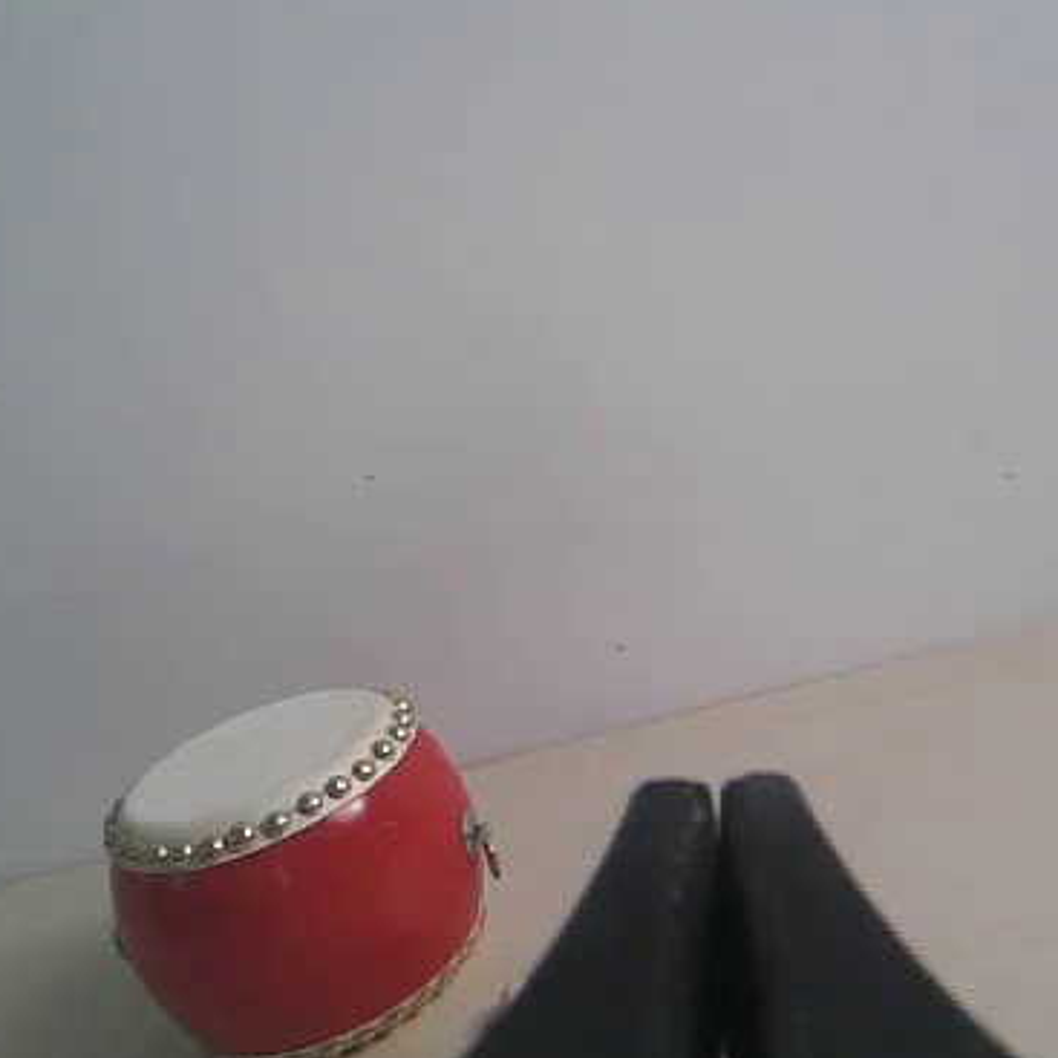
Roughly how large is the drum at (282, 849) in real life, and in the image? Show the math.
Real span ≈ 14.2 cm
Opposite edges: (208, 729), (394, 1028)
Span in pixels = √((394 - 208)² + (1028 - 729)²) = 352 px
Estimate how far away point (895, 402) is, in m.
0.673
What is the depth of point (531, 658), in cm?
72.4
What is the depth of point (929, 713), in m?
0.650
